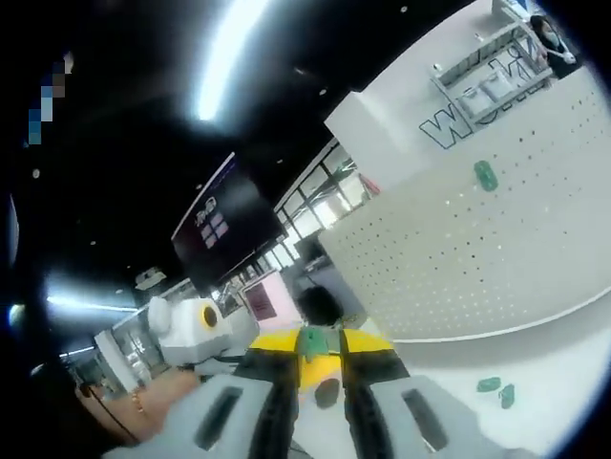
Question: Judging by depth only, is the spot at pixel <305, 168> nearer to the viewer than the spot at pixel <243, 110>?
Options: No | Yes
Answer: No

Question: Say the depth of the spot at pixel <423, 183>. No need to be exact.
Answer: 0.3 metres

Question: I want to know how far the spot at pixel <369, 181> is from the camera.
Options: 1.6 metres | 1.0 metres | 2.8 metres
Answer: 2.8 metres

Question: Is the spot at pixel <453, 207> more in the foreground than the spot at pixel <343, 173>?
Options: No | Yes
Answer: Yes

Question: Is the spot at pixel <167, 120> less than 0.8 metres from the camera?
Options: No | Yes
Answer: No

